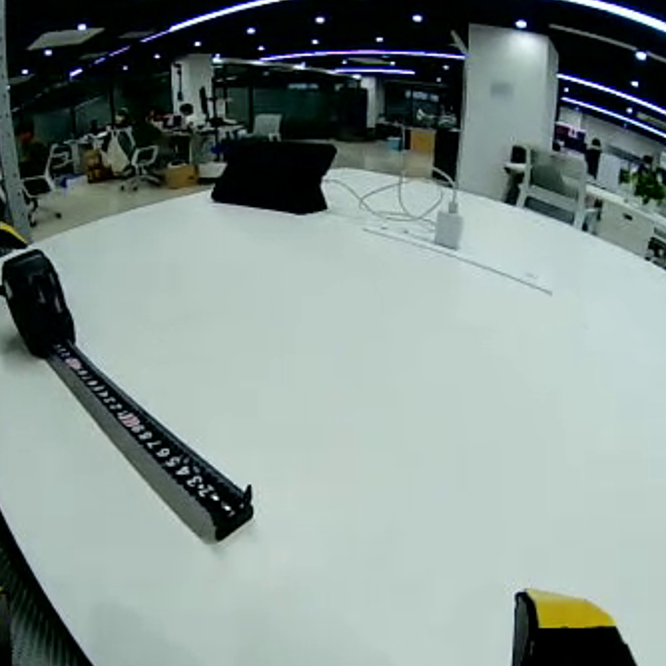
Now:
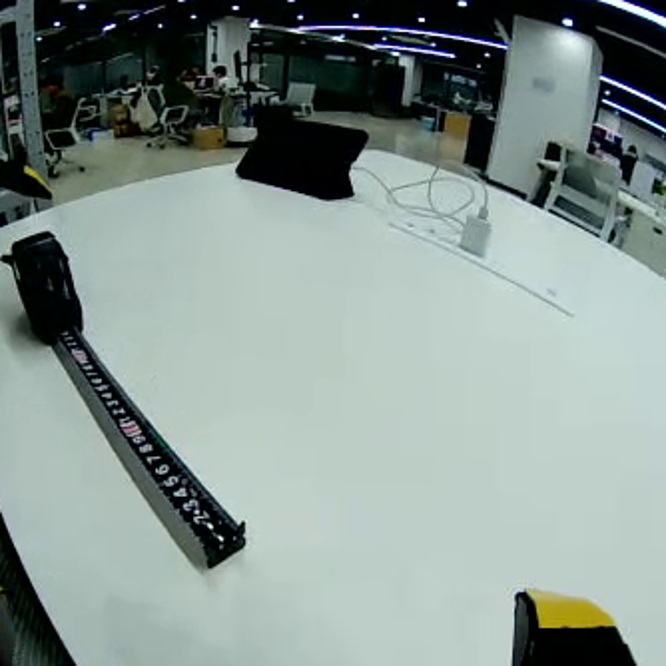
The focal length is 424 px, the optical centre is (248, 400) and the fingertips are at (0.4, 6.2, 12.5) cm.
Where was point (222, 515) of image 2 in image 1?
[228, 485]
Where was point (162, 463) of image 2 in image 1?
[163, 447]
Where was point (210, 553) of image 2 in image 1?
[218, 523]
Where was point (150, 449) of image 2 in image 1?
[150, 436]
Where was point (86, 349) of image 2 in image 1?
[80, 357]
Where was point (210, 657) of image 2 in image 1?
[224, 626]
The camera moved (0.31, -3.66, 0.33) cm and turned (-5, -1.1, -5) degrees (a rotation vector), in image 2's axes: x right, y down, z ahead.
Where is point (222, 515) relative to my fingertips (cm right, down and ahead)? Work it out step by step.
Same point in image 1: (228, 485)
Lens distortion: small
Corrected for the turn = (228, 485) rotated by (5, 1.1, 5) degrees = (231, 445)
Disparity in y = 445 - 515 = -70 px
Pixels from centre = 445 - 400 = 45 px
Depth = (focal length × move down - pixels from centre × move ahead) / disparity = (424 × (-3.66) - 45 × 0.33) / (-70) = (-1551.84 - 14.85) / (-70) = -1566.69 / (-70) = 22.4 cm
Right of the camera ≈ -1.4 cm
Down from the camera ≈ 6.2 cm
Offset = (right, down, depth) - fingertips = (-1.4, 6.2, 22.4) - (0.4, 6.2, 12.5) = (-1.8, 0.0, 9.9) cm
Would the fingertips close on that exact spot? no
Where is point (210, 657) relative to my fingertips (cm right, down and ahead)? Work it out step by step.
Same point in image 1: (224, 626)
Lens distortion: too large to triangulate
Estimated depth ≈ 17.5 cm
Right of the camera ≈ -1.8 cm
Down from the camera ≈ 12.2 cm
Offset = (right, down, depth) - fingertips = (-1.8, 12.2, 17.5) - (0.4, 6.2, 12.5) = (-2.2, 6.0, 5.0) cm
Would the fingertips close on that exact spot? no
